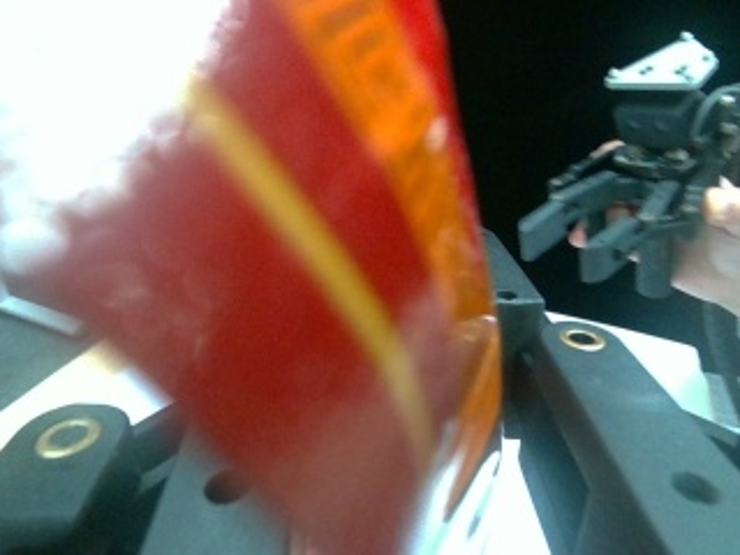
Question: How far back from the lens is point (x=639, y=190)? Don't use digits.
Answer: Thirty-four centimetres.

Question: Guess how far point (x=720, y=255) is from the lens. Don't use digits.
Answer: Thirty-two centimetres.

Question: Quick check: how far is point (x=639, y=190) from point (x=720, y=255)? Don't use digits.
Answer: Six centimetres.

